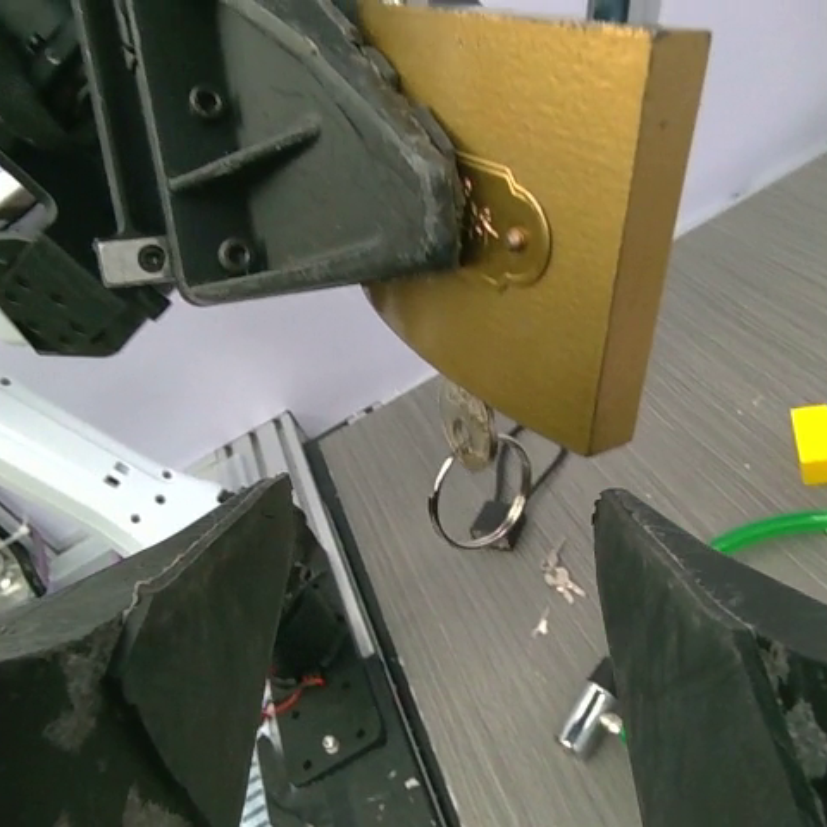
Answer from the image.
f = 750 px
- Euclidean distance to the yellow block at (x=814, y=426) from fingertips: 43.9 cm
